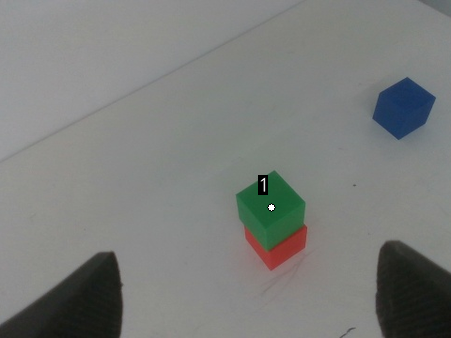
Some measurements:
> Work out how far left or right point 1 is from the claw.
Right: 1.1 inches
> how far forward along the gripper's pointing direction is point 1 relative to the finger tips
10.5 inches
